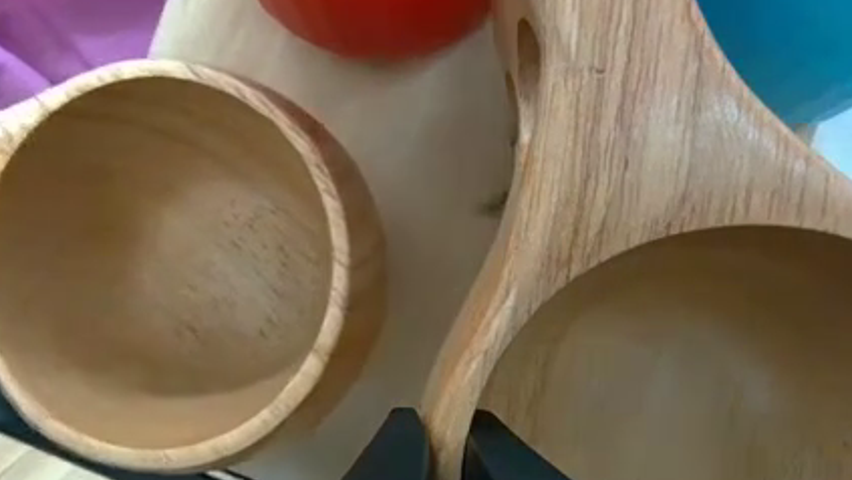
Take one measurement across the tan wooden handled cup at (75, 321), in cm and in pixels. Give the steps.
Physical size ≈ 7.9 cm
Edges: (49, 91), (91, 456)
Apparent size = √((91 - 49)² + (456 - 91)²) = 367 px
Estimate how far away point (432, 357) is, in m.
0.18
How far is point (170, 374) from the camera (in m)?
0.18
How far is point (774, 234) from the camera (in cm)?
10.1
